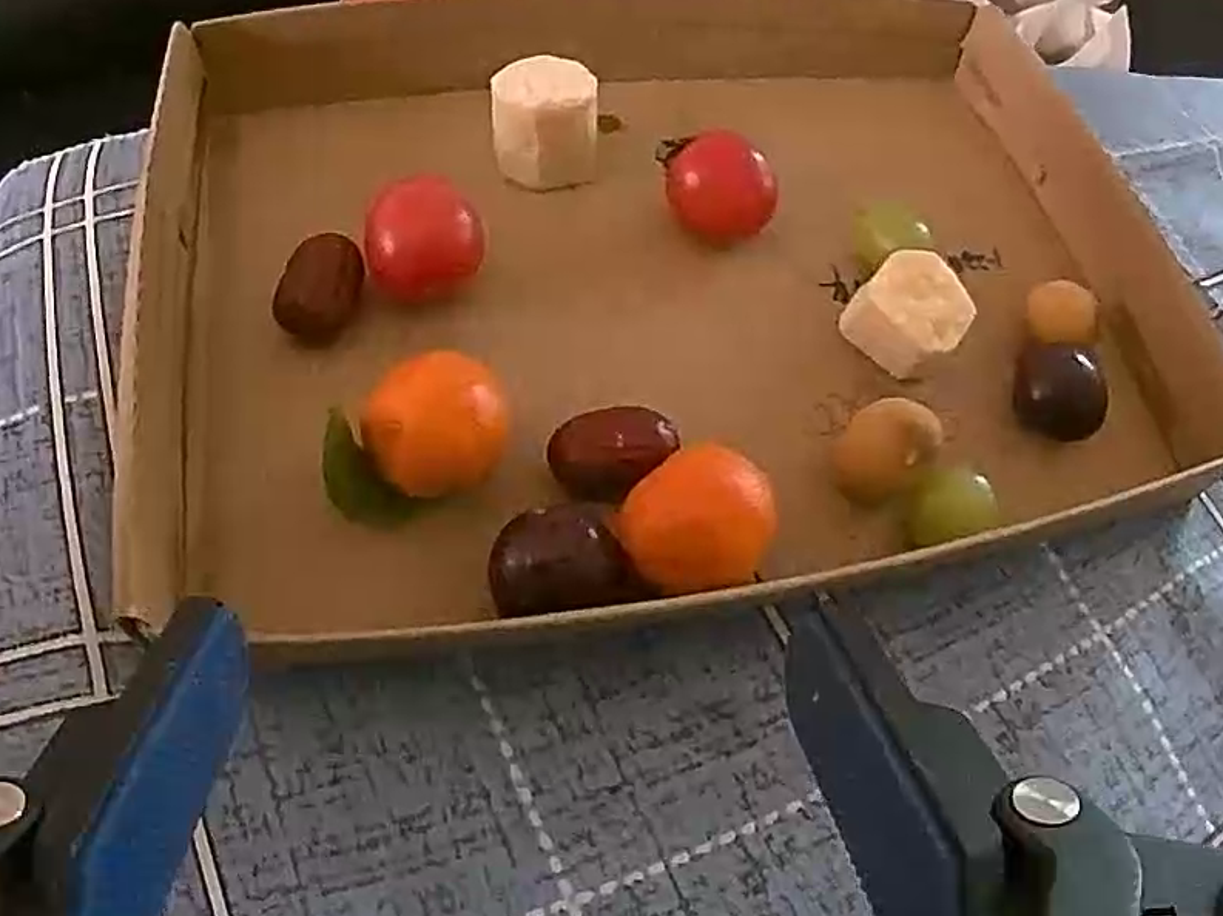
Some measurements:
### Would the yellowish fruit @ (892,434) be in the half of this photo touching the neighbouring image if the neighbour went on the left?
No.

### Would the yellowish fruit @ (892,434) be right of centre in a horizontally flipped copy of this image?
No.

